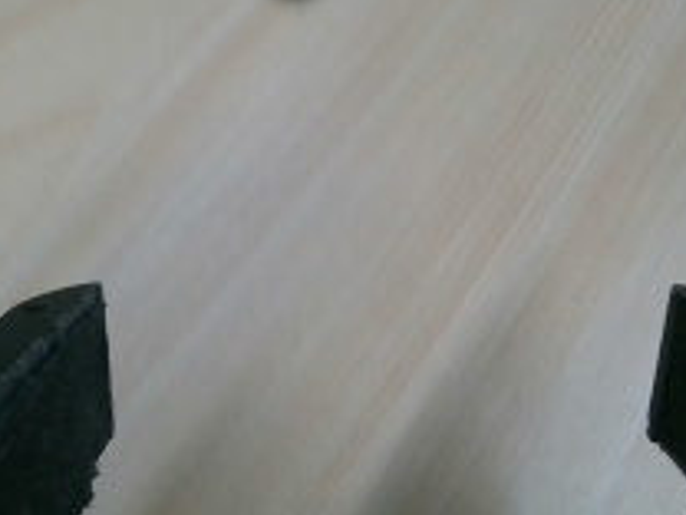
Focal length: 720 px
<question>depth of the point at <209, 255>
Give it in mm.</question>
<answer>Estimated at 147 mm.</answer>
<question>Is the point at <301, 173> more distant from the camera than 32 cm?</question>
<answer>Nope</answer>
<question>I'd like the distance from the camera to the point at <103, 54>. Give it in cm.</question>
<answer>The depth is 16.6 cm.</answer>
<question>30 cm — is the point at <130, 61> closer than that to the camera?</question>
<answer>Yep</answer>
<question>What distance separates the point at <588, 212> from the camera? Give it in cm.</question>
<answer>16.2 cm.</answer>
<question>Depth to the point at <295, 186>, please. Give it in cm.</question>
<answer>It's 15.6 cm away.</answer>
